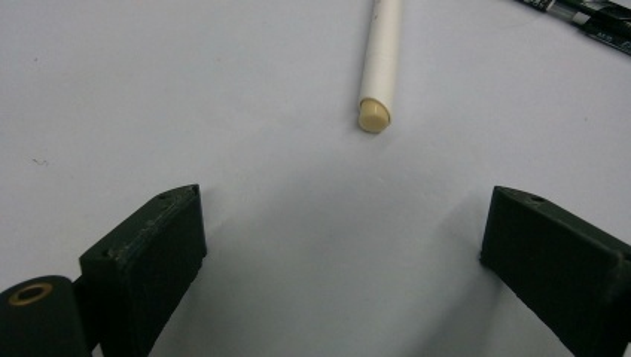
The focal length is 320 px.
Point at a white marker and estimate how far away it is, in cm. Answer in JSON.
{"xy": [380, 63], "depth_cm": 12.7}
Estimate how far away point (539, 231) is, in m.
0.071
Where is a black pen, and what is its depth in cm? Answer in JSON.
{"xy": [601, 18], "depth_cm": 14.0}
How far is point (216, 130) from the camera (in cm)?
12.3
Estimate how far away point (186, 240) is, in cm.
7.8
